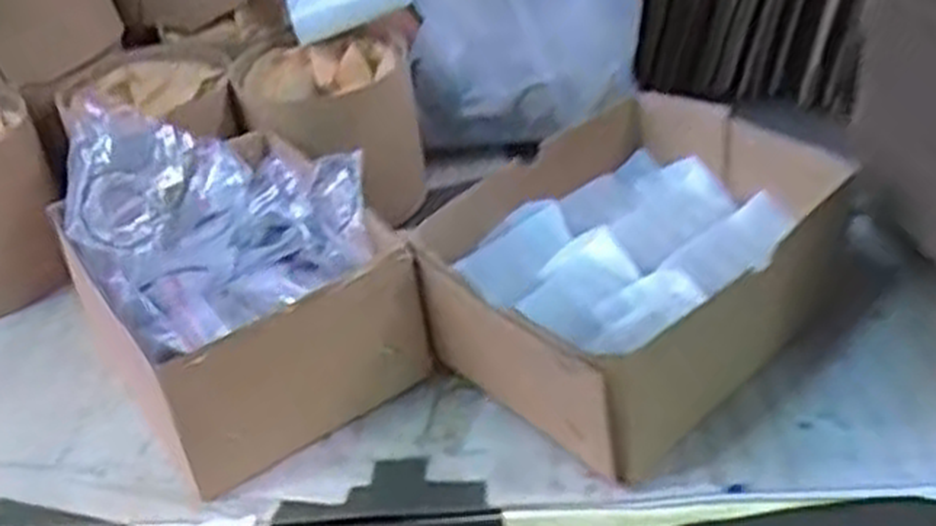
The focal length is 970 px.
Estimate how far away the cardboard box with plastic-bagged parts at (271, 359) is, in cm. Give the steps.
Opposite edges: (103, 352), (431, 352)
Physical size ≈ 19.0 cm
Size in the image = 431 - 103 = 328 px
Distance = focal length * physical size / size in the image = 970 * 19.0 / 328 = 56.2 cm
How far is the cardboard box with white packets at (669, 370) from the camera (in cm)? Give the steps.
Opposite edges: (530, 422), (820, 147)
Physical size ≈ 22.4 cm
Size in the image = sqrt((820 - 530)^2 + (422 - 147)^2) = 400 px
Distance = focal length * physical size / size in the image = 970 * 22.4 / 400 = 54.3 cm
